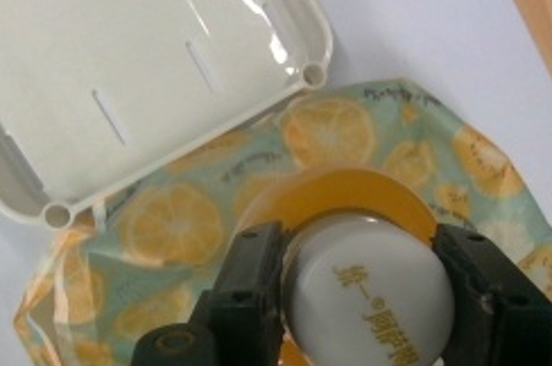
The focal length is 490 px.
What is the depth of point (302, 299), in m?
0.086
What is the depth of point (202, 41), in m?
0.302
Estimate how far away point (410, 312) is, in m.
0.086
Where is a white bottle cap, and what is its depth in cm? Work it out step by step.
Location: (367, 294)
Edges: (283, 302), (451, 302)
Apparent size = 451 − 283 = 168 px
Physical size ≈ 3.0 cm
Distance from the camera = focal length × physical size ÷ apparent size = 490 × 3.0 ÷ 168 = 8.8 cm
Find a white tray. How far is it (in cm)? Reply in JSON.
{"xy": [82, 71], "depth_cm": 28.9}
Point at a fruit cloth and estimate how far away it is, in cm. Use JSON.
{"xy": [127, 269], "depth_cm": 24.6}
